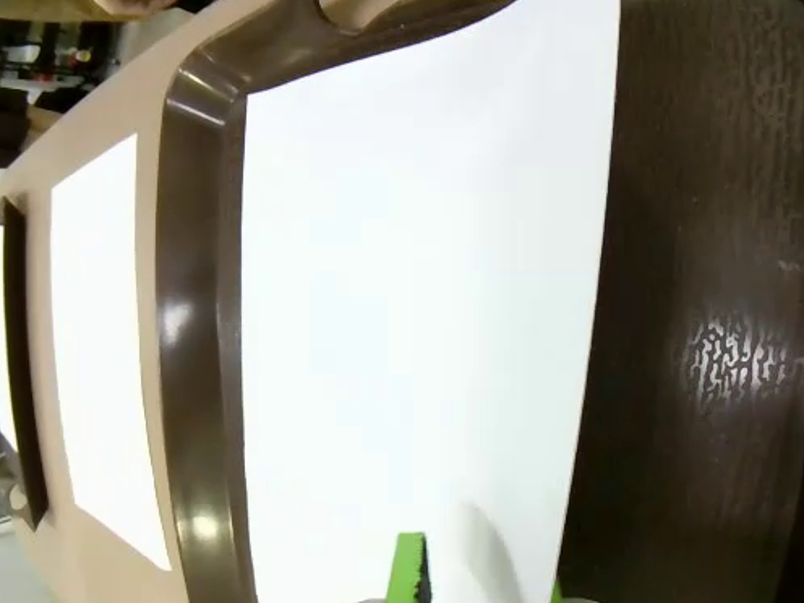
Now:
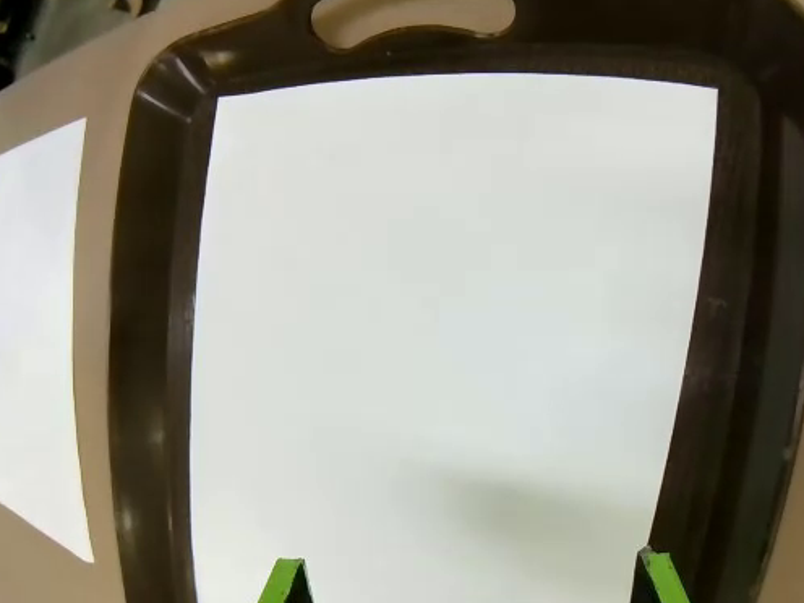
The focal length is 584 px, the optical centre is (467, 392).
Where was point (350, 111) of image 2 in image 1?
[370, 92]
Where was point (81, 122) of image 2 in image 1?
[133, 137]
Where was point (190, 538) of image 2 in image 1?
[251, 548]
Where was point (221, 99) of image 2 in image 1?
[250, 97]
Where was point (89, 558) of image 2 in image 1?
[167, 566]
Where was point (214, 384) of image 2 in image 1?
[263, 391]
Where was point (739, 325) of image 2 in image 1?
out of view
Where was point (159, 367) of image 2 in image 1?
[213, 375]
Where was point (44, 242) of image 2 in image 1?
[109, 258]
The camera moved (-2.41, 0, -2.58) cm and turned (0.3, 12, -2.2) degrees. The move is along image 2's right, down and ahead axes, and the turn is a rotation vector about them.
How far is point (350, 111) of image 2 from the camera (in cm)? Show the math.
Match in image 1: (370, 92)
Lens distortion: too large to triangulate
Depth by eye ≈ 20.3 cm
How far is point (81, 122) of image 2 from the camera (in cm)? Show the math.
Match in image 1: (133, 137)
Lens distortion: too large to triangulate
Depth by eye ≈ 28.6 cm
